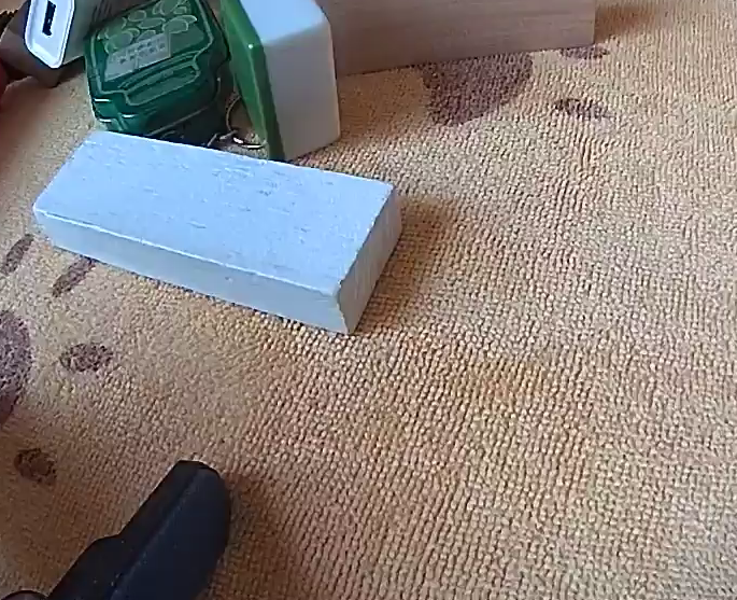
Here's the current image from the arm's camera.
**Question:** Pixel (468,422) — depth (centimetres)? Number only.
**Answer:** 11.9

**Question:** Identify whichever of pixel (666,181) and pixel (433,524) lies farther from the camera.
**Answer:** pixel (666,181)

**Question:** Based on this photo, what's the distance between pixel (619,449) and pixel (666,181) (centimetres)? Number only.
**Answer:** 6.9

